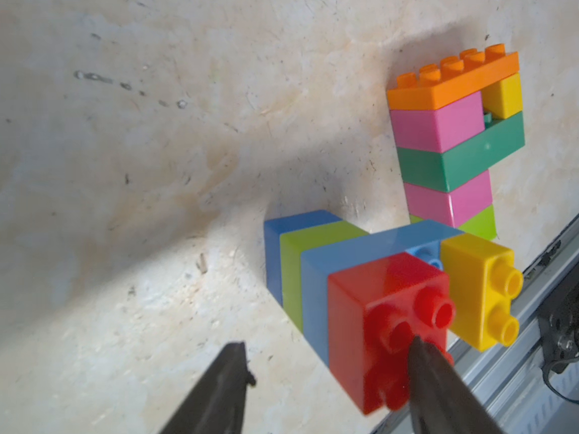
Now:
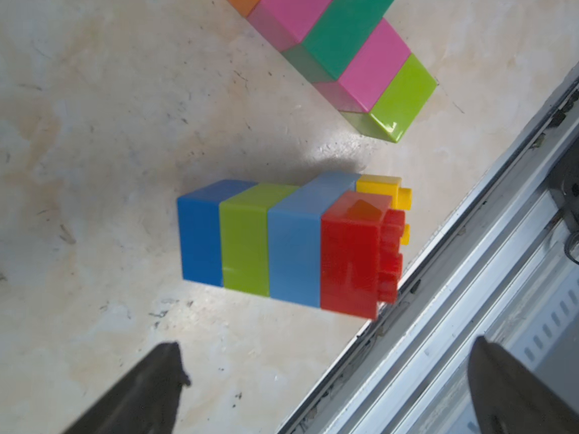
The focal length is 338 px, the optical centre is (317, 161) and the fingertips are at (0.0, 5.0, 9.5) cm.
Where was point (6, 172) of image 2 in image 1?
[180, 193]
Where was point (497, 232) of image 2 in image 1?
[499, 347]
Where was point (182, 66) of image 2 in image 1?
[338, 145]
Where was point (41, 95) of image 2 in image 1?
[235, 136]
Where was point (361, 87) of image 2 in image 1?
[458, 208]
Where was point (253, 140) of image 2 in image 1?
[364, 218]
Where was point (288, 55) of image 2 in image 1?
[409, 160]
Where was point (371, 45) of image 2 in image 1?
[475, 182]
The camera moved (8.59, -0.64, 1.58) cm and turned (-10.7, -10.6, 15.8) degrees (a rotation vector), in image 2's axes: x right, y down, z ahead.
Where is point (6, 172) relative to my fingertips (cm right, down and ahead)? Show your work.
In image 1: (180, 193)
Lens distortion: small
With the camera's turn undone = (180, 193) rotated by (10.7, 10.6, -15.8) degrees = (253, 156)
Parallax in x = 253 - 6 = 247 px
Pixels from centre = 253 - 317 = -64 px
Depth = (focal length * move right - pixels from centre * move ahead) / parallax = (338 * 8.59 - (-64) * 1.58) / 247 = (2903.42 - (-101.12)) / 247 = 3004.54 / 247 = 12.2 cm
Right of the camera = (x - centre x) * depth / focal length = (6 - 317) * 12.2 / 338 = -11.2 cm
Down from the camera = (y - centre y) * depth / focal length = (172 - 161) * 12.2 / 338 = 0.4 cm
From the fingertips = (right, down, depth) - fingertips = (-11.2, 0.4, 12.2) - (0.0, 5.0, 9.5) = (-11.2, -4.6, 2.7) cm
If I closed now, would that point be between the fingertips? no
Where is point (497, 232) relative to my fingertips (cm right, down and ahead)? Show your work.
In image 1: (499, 347)
Lens distortion: small
With the camera's turn undone = (499, 347) rotated by (10.7, 10.6, -15.8) degrees = (612, 225)
Parallax in x = 612 - 497 = 115 px
Pixels from centre = 612 - 317 = 295 px
Depth = (focal length * move right - pixels from centre * move ahead) / parallax = (338 * 8.59 - 295 * 1.58) / 115 = (2903.42 - 466.1) / 115 = 2437.32 / 115 = 21.2 cm
Right of the camera: about 11.3 cm
Down from the camera: about 4.1 cm
From the fingertips = (right, down, depth) - fingertips = (11.3, 4.1, 21.2) - (0.0, 5.0, 9.5) = (11.3, -0.9, 11.7) cm
If I closed now, would that point be between the fingertips? no
